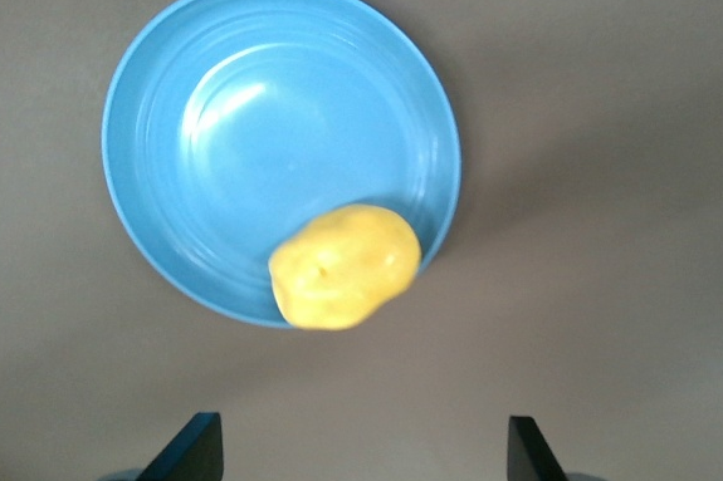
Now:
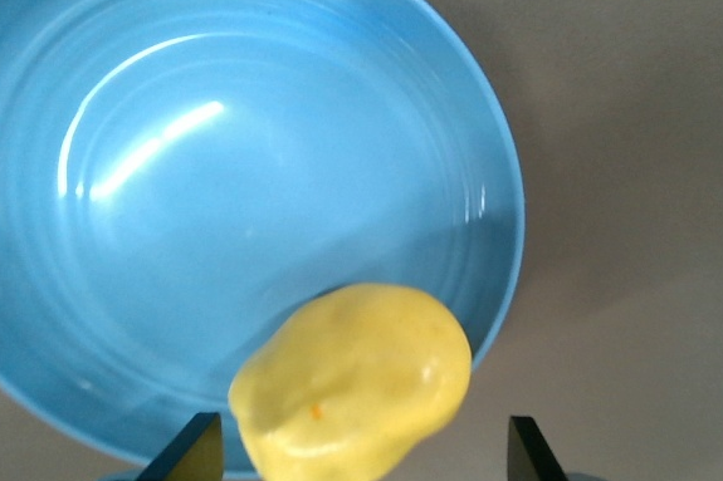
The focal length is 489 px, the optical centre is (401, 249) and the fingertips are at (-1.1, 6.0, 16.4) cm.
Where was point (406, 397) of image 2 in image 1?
[377, 267]
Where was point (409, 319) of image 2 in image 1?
[382, 223]
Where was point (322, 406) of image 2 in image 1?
[326, 268]
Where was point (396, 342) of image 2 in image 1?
[373, 235]
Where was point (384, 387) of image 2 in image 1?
[364, 260]
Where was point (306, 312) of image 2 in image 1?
[321, 217]
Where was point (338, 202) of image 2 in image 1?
[348, 153]
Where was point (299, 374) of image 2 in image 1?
[314, 249]
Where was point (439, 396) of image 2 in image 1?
[397, 268]
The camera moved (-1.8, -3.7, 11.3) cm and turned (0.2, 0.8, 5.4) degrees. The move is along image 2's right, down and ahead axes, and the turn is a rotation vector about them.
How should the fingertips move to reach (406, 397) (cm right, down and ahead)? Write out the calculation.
In image 1: (377, 267)
Lens distortion: small
With the camera's turn undone = (377, 267) rotated by (-0.2, -0.8, -5.4) degrees = (372, 271)
Parallax in y = 271 - 397 = -126 px
Pixels from centre = 271 - 249 = 22 px
Depth = (focal length * move down - pixels from centre * move ahead) / parallax = (489 * (-3.7) - 22 * 11.3) / (-126) = (-1809.3 - 248.6) / (-126) = -2057.9 / (-126) = 16.3 cm
Right of the camera = (x - centre x) * depth / focal length = (406 - 401) * 16.3 / 489 = 0.2 cm
Down from the camera = (y - centre y) * depth / focal length = (397 - 249) * 16.3 / 489 = 4.9 cm
Offset = (right, down, depth) - fingertips = (0.2, 4.9, 16.3) - (-1.1, 6.0, 16.4) = (1.3, -1.1, -0.1) cm
Between the fingers? yes
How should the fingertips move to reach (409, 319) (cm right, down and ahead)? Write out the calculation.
In image 1: (382, 223)
Lens distortion: small
With the camera's turn undone = (382, 223) rotated by (-0.2, -0.8, -5.4) degrees = (373, 227)
Parallax in y = 227 - 319 = -92 px
Pixels from centre = 227 - 249 = -22 px
Depth = (focal length * move down - pixels from centre * move ahead) / parallax = (489 * (-3.7) - (-22) * 11.3) / (-92) = (-1809.3 - (-248.6)) / (-92) = -1560.7 / (-92) = 17.0 cm
Right of the camera = (x - centre x) * depth / focal length = (409 - 401) * 17.0 / 489 = 0.3 cm
Down from the camera = (y - centre y) * depth / focal length = (319 - 249) * 17.0 / 489 = 2.4 cm
Offset = (right, down, depth) - fingertips = (0.3, 2.4, 17.0) - (-1.1, 6.0, 16.4) = (1.4, -3.6, 0.6) cm
Between the fingers? no
